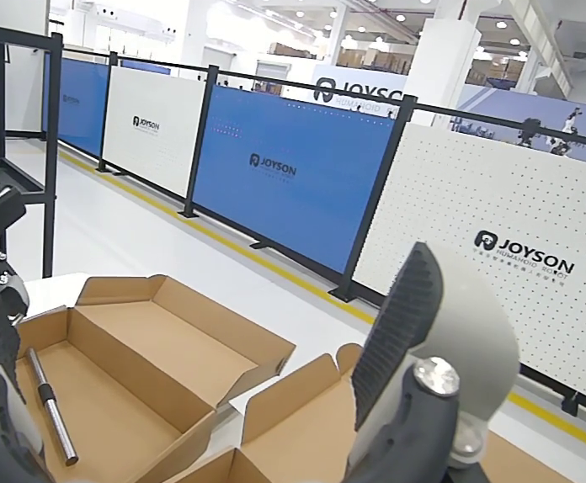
deeper of the spot at pixel (92,87) and the blue panel at (275,163) = spot at pixel (92,87)
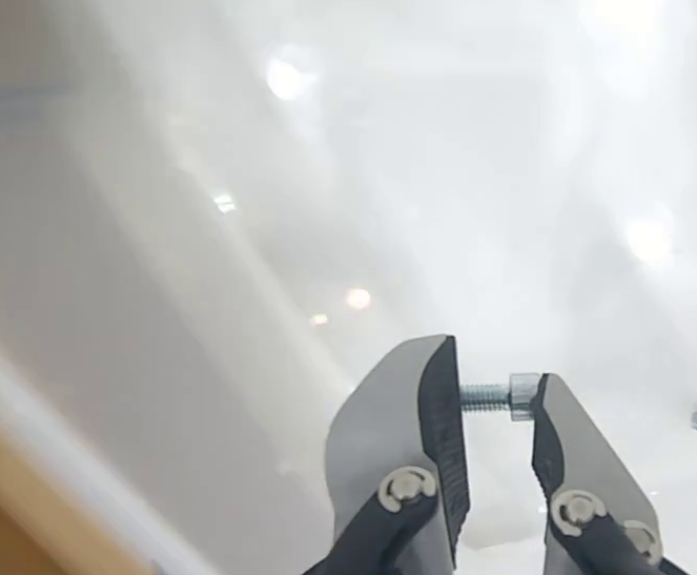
deeper of the spot at pixel (210,67) and the small bolt at (495,396) = spot at pixel (210,67)
